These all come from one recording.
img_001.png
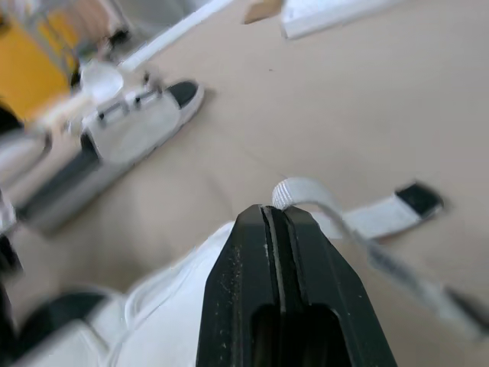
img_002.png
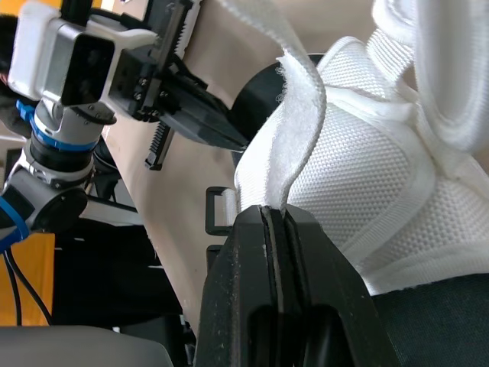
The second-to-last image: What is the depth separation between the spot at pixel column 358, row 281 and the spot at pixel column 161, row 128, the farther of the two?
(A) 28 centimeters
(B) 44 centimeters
A
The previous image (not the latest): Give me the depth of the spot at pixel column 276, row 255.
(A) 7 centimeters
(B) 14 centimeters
A
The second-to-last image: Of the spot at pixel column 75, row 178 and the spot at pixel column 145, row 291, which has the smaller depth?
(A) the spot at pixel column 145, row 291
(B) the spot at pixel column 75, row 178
A
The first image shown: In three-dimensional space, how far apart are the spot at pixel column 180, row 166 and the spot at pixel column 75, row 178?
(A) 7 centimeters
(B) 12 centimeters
B
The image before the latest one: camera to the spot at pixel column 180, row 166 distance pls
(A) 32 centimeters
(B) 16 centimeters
A
